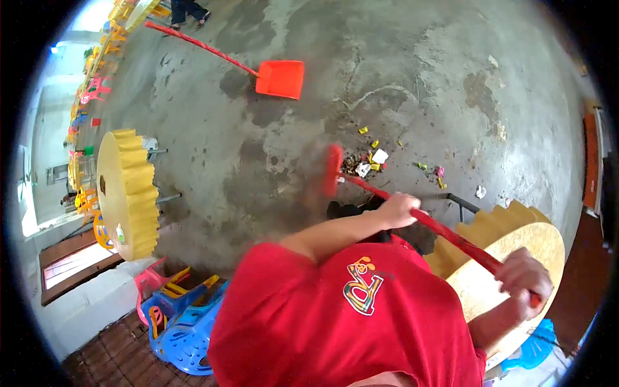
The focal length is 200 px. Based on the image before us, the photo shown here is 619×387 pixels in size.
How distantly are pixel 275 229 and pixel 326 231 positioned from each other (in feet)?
3.475

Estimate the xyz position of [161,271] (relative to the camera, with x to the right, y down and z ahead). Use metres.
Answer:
(-1.690, 0.758, 1.602)

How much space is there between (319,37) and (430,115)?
878 millimetres

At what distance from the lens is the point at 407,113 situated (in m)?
1.021

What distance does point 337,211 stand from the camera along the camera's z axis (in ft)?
4.289

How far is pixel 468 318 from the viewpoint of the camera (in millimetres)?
497

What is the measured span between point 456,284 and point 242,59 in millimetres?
1837

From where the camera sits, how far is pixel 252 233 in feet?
4.831

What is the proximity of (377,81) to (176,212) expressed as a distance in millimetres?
2090

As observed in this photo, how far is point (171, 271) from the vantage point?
1608 mm

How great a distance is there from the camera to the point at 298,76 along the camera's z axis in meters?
1.085

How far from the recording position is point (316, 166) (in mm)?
1248

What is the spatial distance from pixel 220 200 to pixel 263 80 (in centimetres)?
98.1

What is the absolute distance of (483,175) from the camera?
95.1 cm

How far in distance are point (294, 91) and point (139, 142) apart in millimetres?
1183

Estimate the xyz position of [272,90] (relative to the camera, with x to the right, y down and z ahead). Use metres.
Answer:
(-0.279, -0.737, 1.138)

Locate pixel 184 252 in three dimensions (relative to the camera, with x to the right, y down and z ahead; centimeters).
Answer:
(-136.2, 52.2, 170.5)

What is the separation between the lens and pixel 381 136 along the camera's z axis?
1112 millimetres
